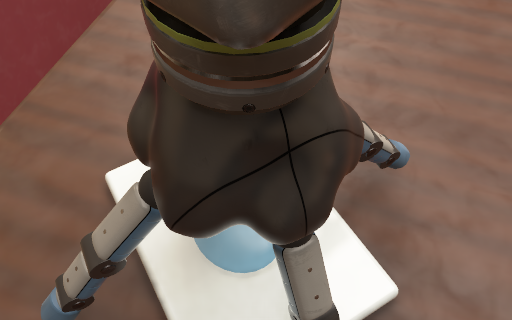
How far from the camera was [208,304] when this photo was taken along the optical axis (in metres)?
0.248

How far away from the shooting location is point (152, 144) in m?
0.154

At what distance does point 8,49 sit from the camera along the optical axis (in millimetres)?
898

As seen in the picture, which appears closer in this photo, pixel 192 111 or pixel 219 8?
pixel 219 8

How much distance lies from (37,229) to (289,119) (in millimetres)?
234

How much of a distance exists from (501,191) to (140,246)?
257 mm

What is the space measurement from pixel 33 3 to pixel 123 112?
0.759m

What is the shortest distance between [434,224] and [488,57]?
0.196 m

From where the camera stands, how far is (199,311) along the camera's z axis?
9.69 inches

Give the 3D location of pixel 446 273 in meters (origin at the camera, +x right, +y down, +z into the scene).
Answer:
(0.122, 0.073, 0.267)

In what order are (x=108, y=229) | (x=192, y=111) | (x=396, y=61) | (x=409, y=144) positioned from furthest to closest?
(x=396, y=61), (x=409, y=144), (x=108, y=229), (x=192, y=111)

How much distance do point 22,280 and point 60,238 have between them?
3.4cm

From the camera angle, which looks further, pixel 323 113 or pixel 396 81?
pixel 396 81

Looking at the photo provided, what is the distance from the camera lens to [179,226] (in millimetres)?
157

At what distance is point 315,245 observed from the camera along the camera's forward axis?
0.563 feet

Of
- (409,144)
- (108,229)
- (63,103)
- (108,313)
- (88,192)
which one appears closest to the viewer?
(108,229)

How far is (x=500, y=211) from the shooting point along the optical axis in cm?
29.3

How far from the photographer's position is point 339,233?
27.4cm

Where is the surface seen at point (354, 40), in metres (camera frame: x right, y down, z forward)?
(0.096, -0.116, 0.407)

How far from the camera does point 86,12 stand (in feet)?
3.638

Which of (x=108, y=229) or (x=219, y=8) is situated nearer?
(x=219, y=8)

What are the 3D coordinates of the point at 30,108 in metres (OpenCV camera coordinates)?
(-0.195, -0.045, 0.361)

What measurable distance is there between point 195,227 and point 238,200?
0.020 m
